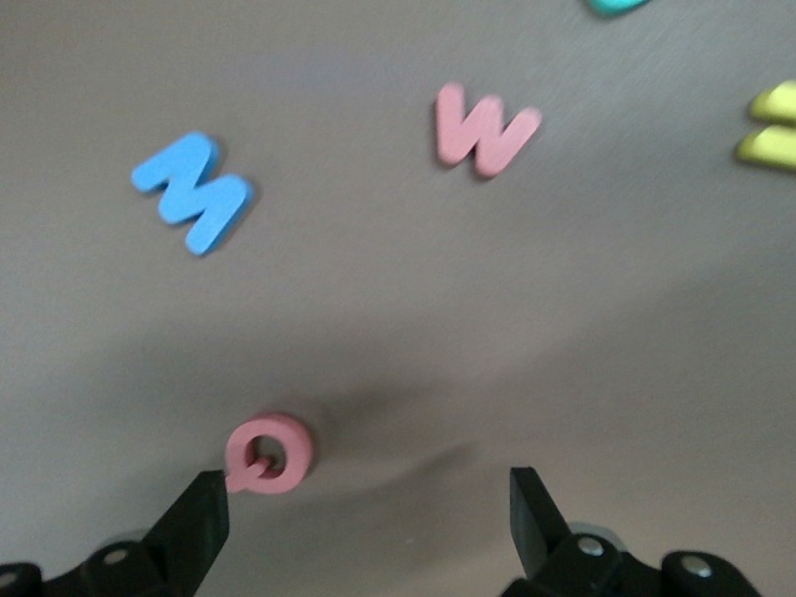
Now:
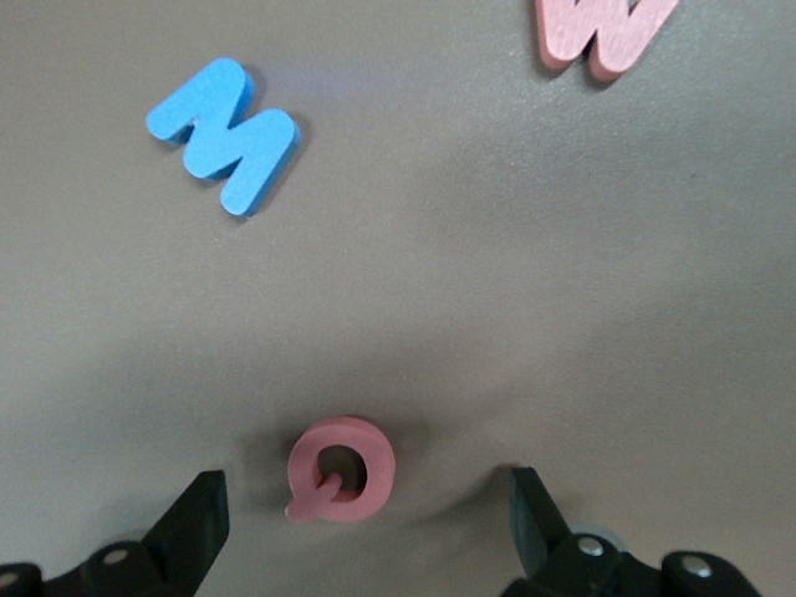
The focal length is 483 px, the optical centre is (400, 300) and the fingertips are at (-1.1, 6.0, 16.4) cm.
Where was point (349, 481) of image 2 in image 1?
[275, 462]
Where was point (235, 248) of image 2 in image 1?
[197, 275]
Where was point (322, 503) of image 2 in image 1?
[252, 478]
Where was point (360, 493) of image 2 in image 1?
[282, 472]
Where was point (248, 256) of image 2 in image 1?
[207, 282]
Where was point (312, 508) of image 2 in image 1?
[243, 482]
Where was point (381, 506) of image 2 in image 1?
[297, 483]
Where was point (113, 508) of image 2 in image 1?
[110, 484]
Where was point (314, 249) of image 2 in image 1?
[259, 280]
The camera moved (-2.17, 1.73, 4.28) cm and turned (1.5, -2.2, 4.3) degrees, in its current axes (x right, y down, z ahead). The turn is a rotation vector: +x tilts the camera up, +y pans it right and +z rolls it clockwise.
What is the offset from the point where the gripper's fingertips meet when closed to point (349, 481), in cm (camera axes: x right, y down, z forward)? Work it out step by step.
Match in image 1: (275, 462)
Lens distortion: small
Corrected for the turn = (275, 462) rotated by (-1.5, 2.2, -4.3) degrees = (306, 483)
Parallax in x = 306 - 349 = -43 px
Pixels from centre = 306 - 400 = -94 px
Depth = (focal length * move right - pixels from centre * move ahead) / parallax = (483 * (-2.17) - (-94) * 4.28) / (-43) = (-1048.11 - (-402.32)) / (-43) = -645.79 / (-43) = 15.0 cm
Right of the camera = (x - centre x) * depth / focal length = (349 - 400) * 15.0 / 483 = -1.6 cm
Down from the camera = (y - centre y) * depth / focal length = (481 - 300) * 15.0 / 483 = 5.6 cm
Offset = (right, down, depth) - fingertips = (-1.6, 5.6, 15.0) - (-1.1, 6.0, 16.4) = (-0.5, -0.4, -1.4) cm
Would the fingertips close on that exact spot? yes
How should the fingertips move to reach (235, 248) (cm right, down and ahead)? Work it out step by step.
Match in image 1: (197, 275)
Lens distortion: small
Corrected for the turn = (197, 275) rotated by (-1.5, 2.2, -4.3) degrees = (218, 302)
Parallax in y = 302 - 248 = 54 px
Pixels from centre = 302 - 300 = 2 px
Depth = (focal length * move down - pixels from centre * move ahead) / parallax = (483 * 1.73 - 2 * 4.28) / 54 = (835.59 - 8.56) / 54 = 827.03 / 54 = 15.3 cm
Right of the camera = (x - centre x) * depth / focal length = (235 - 400) * 15.3 / 483 = -5.2 cm
Down from the camera = (y - centre y) * depth / focal length = (248 - 300) * 15.3 / 483 = -1.6 cm
Offset = (right, down, depth) - fingertips = (-5.2, -1.6, 15.3) - (-1.1, 6.0, 16.4) = (-4.1, -7.6, -1.1) cm
Would the fingertips close on that exact spot? no
